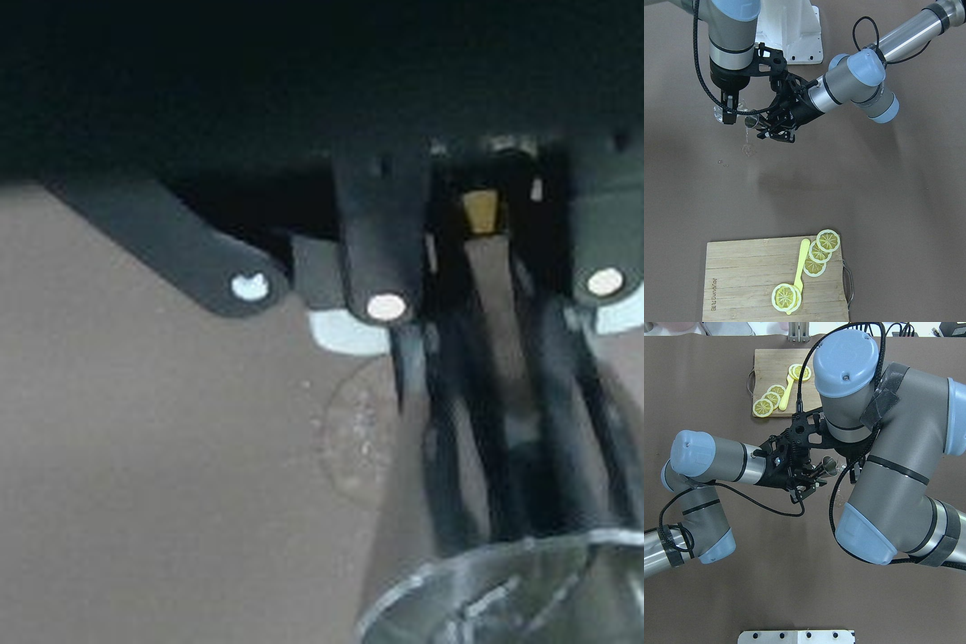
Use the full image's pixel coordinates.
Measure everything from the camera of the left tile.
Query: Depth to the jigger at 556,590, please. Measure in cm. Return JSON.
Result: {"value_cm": 17.8}
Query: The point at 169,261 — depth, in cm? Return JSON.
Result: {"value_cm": 16.2}
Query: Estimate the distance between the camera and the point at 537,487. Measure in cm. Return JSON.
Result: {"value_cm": 15.3}
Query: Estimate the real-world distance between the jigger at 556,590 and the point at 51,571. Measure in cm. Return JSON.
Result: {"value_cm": 20.4}
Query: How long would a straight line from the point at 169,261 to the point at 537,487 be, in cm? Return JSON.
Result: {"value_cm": 5.4}
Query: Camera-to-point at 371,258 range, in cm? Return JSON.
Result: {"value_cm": 16.8}
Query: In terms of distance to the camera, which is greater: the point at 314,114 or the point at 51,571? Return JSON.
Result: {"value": "point at 51,571"}
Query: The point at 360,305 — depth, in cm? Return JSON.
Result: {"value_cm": 17.4}
